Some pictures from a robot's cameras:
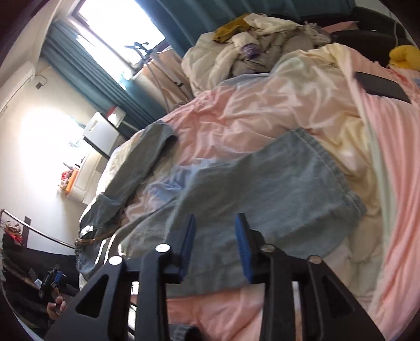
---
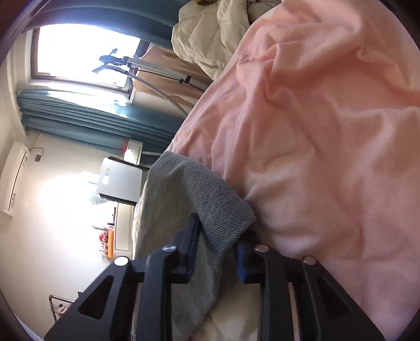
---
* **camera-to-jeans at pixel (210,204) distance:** 103 mm
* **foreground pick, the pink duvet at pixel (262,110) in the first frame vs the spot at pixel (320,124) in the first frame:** the spot at pixel (320,124) in the first frame
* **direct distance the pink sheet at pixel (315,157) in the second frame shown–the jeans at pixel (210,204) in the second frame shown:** 71 mm
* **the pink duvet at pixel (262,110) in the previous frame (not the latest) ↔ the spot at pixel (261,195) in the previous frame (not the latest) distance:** 196 mm
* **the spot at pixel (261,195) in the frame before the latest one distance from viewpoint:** 265 mm
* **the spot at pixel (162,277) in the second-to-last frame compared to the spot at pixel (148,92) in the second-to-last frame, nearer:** the spot at pixel (162,277) in the second-to-last frame
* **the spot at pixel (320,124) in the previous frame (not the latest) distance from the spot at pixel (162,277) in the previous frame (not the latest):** 329 mm
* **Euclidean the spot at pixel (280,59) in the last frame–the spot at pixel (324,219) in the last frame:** 110 mm
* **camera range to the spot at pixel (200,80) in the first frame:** 882 mm
